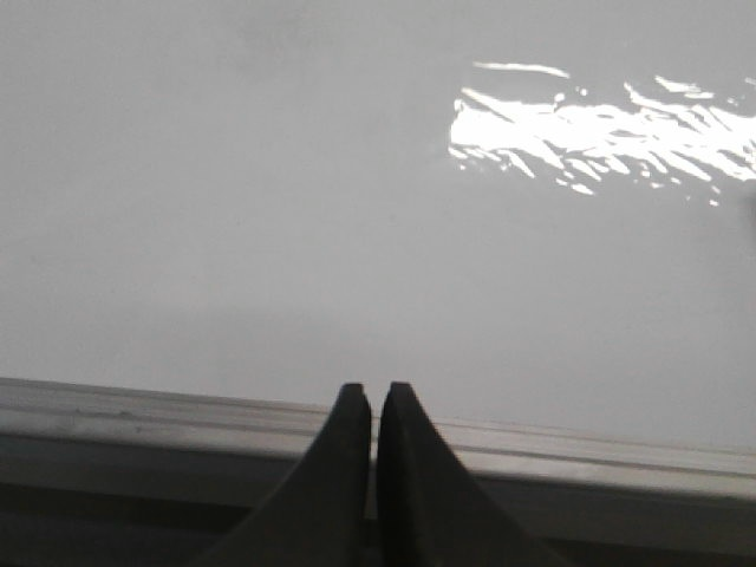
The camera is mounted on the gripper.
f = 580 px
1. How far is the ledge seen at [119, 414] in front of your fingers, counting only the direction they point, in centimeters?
Approximately 8.9 centimeters
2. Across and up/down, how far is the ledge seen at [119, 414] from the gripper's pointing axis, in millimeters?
95 millimeters left, 59 millimeters down
